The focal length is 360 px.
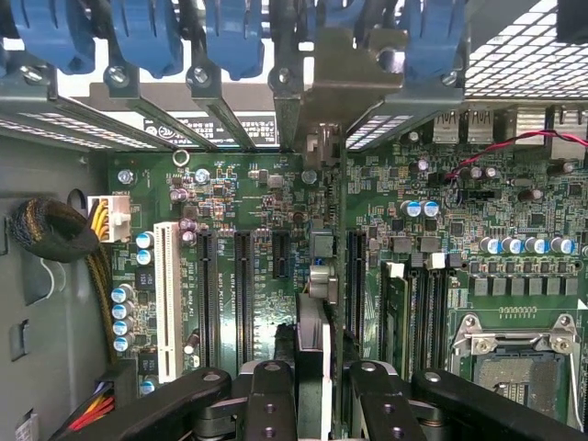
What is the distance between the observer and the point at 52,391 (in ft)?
0.532

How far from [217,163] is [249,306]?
8.1cm

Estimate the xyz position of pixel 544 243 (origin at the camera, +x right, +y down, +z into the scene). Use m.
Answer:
(0.138, 0.010, 0.196)

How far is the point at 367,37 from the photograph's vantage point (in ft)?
0.265

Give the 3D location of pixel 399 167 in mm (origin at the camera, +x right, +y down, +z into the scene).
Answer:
(58, -31, 199)

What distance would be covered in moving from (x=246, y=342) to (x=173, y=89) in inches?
5.92

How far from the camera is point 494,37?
9.8 centimetres

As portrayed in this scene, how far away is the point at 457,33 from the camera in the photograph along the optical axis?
2.93 inches

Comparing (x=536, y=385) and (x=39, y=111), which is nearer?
(x=39, y=111)

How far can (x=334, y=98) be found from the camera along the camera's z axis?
0.310 ft

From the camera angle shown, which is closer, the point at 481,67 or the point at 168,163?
the point at 481,67

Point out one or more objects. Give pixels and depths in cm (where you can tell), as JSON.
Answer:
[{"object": "blue clips", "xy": [229, 37], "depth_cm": 7.5}, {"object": "motherboard", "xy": [257, 210], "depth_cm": 19.9}, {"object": "gpu", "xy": [314, 330]}, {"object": "CPU socket", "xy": [515, 367], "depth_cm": 20.7}]

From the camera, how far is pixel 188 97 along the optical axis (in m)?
0.099

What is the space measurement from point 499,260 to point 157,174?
197mm

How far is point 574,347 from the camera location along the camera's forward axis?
20.8 cm

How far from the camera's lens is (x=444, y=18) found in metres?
0.072

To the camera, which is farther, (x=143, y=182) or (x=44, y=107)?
(x=143, y=182)

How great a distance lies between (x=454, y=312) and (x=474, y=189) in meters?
0.071
